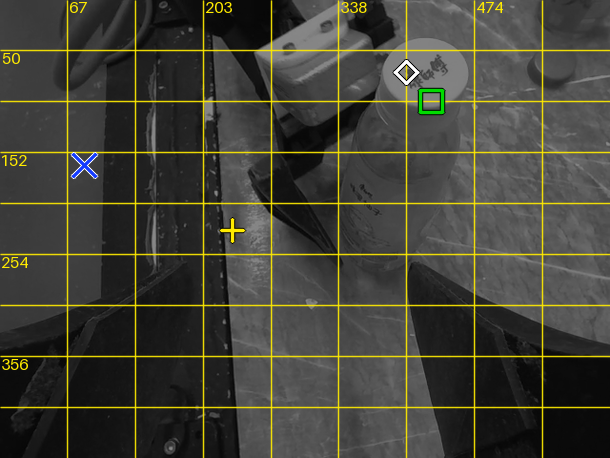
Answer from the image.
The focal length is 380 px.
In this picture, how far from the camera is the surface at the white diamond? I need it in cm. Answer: 12.7
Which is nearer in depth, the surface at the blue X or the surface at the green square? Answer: surface at the green square
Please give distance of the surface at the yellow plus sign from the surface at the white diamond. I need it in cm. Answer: 25.3
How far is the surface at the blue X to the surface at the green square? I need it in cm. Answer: 37.6
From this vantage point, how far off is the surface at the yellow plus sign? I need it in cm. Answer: 35.0
